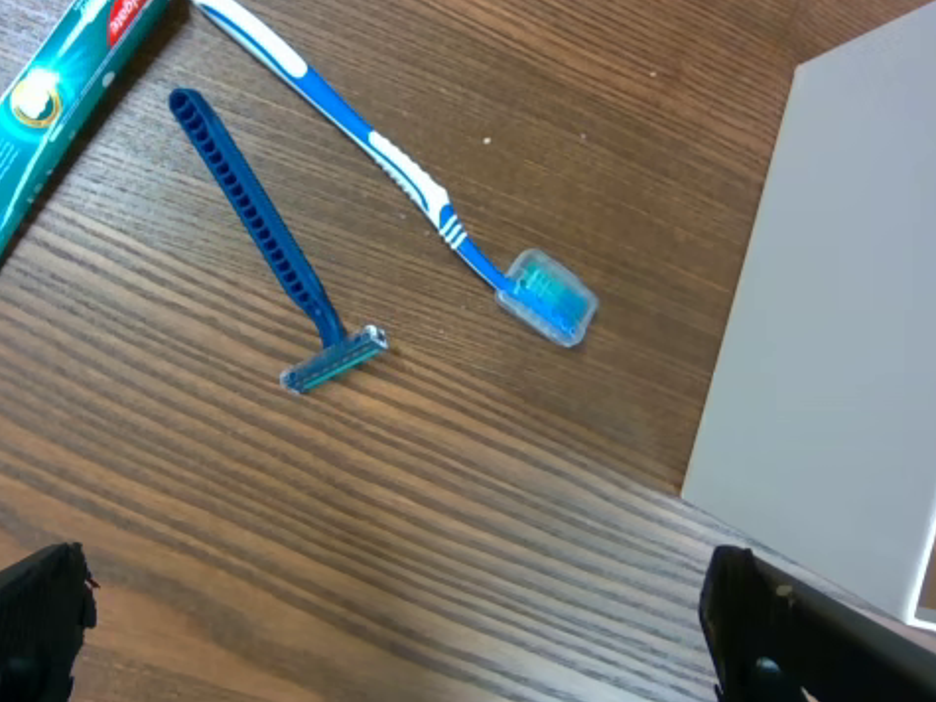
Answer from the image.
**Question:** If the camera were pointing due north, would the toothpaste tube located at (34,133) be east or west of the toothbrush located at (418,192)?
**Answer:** west

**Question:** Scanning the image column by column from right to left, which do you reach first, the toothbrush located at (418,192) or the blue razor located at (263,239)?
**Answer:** the toothbrush

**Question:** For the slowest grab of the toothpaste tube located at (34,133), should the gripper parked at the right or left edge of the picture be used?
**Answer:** right

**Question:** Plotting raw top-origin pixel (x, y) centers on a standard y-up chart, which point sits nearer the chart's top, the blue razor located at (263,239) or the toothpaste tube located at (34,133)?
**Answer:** the blue razor

